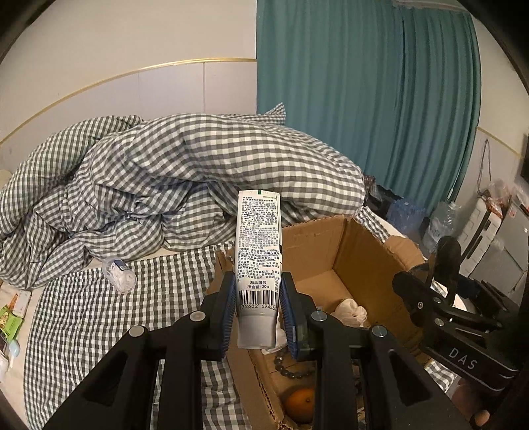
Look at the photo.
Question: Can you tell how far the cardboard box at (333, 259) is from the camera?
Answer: 42 centimeters

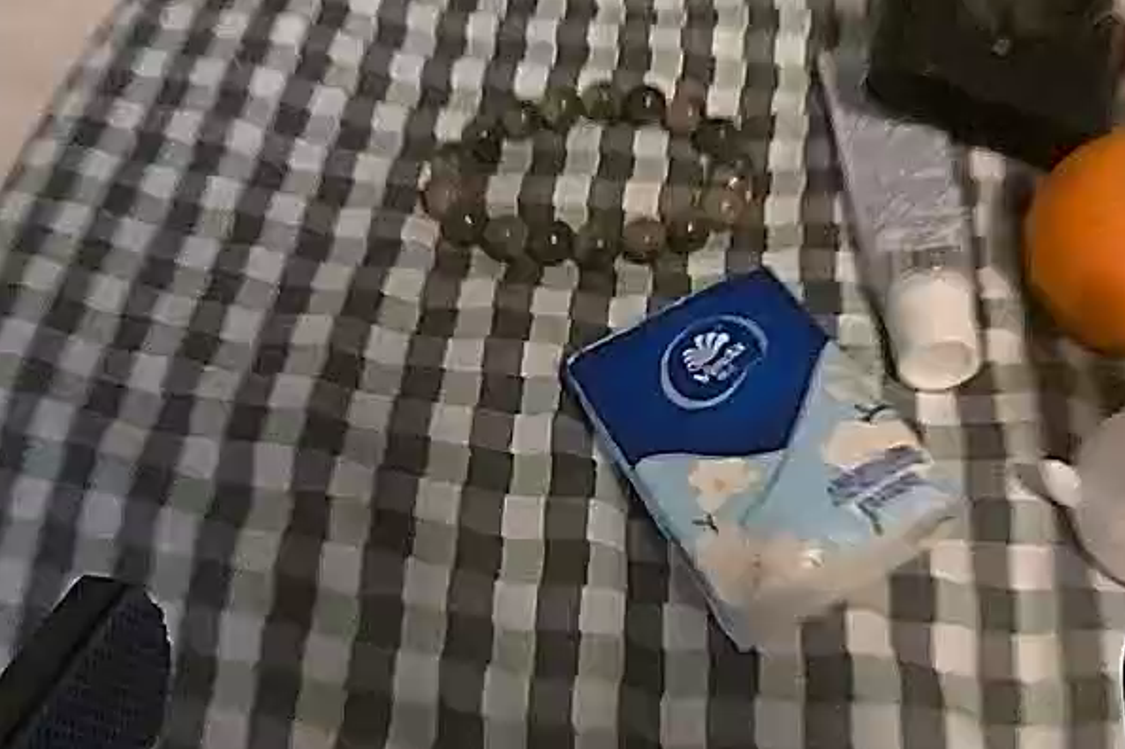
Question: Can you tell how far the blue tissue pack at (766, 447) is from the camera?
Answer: 23 centimeters

